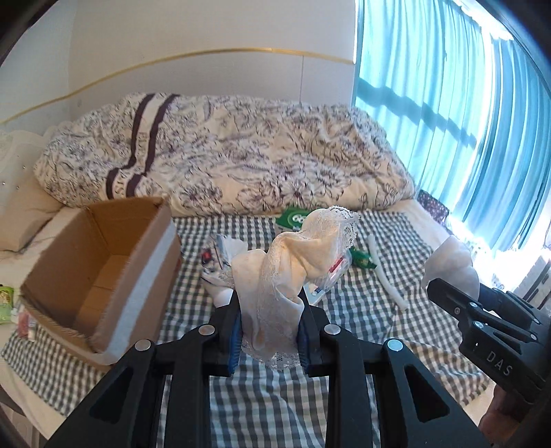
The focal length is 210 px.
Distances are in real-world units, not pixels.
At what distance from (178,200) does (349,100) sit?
1.189 meters

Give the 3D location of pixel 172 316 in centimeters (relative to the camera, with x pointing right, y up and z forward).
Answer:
(-16.2, -13.6, 32.0)

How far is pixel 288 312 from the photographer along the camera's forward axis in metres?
0.088

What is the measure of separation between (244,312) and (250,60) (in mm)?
1315

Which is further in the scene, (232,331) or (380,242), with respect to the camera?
(380,242)

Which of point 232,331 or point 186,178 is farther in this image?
point 186,178

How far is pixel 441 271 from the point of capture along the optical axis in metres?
0.122

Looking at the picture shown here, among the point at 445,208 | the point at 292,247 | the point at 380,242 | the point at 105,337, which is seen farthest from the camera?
the point at 445,208

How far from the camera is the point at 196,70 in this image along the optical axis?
904 mm

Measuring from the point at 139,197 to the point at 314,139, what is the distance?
0.567m

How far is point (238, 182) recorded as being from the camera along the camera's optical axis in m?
0.540

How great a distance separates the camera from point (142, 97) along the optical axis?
64.9 cm

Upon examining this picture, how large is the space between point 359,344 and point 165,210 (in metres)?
0.340

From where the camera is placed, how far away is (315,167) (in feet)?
1.936

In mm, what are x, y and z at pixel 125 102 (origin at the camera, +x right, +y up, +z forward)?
(-614, 585, 631)

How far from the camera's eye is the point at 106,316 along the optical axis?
0.524 ft

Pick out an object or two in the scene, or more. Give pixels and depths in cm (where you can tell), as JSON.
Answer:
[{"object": "open brown cardboard box", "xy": [102, 276], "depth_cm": 36.7}, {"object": "cream lace-trimmed cloth", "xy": [295, 268]}, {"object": "grey-checked bed sheet", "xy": [345, 303], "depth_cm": 34.9}]

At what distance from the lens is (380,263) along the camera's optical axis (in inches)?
16.38
